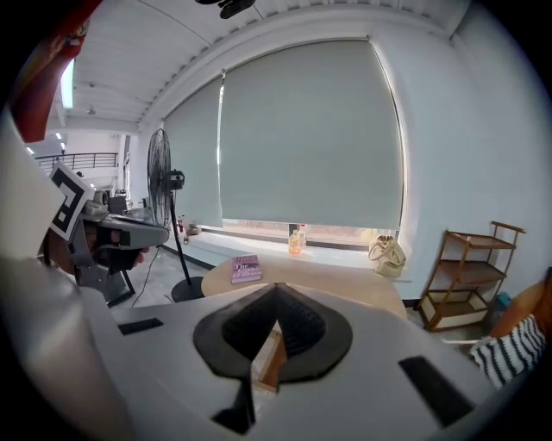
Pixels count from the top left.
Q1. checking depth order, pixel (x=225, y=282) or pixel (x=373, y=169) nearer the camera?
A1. pixel (x=225, y=282)

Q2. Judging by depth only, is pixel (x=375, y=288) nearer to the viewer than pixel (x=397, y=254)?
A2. yes

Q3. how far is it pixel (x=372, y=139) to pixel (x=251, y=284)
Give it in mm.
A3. 1257

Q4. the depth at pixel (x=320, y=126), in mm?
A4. 884

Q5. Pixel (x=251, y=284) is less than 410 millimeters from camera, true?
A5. no

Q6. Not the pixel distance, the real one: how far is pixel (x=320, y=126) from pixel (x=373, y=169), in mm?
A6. 533

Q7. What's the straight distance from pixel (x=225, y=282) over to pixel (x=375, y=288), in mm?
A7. 745

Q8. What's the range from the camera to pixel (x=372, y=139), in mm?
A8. 768

